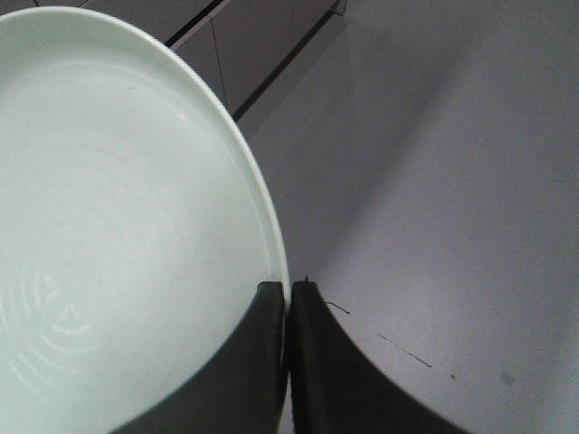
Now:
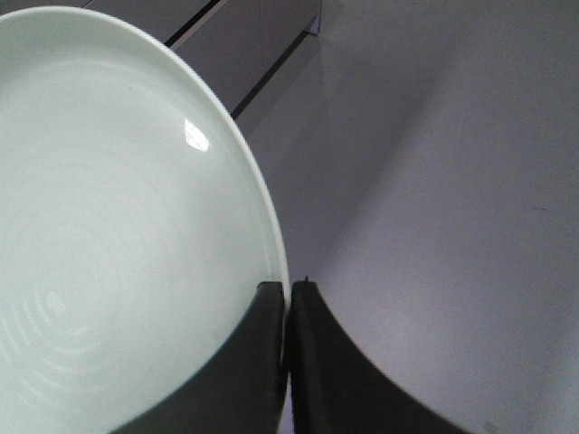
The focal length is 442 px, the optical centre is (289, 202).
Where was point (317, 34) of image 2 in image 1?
[342, 14]
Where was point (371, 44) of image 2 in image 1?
[395, 25]
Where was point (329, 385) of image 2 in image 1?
on the gripper
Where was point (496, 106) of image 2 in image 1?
[516, 84]
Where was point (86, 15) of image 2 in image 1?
moved
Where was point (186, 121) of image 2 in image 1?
moved
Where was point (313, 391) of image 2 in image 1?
on the gripper
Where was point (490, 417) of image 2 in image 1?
[506, 366]
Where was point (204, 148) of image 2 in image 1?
moved
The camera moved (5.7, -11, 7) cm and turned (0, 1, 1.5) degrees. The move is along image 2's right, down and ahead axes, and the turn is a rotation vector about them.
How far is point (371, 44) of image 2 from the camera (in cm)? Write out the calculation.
Match in image 1: (395, 25)
Lens distortion: small
Corrected for the turn = (395, 25) rotated by (0, -1, -1.5) degrees = (382, 23)
Parallax in y = 23 - 44 = -21 px
Pixels from centre = 23 - 202 = -179 px
Depth = (focal length * move down - pixels from centre * move ahead) / parallax = (442 * (-11) - (-179) * 7) / (-21) = (-4862 - (-1253)) / (-21) = -3609 / (-21) = 171.9 cm
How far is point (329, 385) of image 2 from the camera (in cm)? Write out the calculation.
Match in image 1: it moves with the camera, so can't triangulate
Depth ≈ 7.0 cm
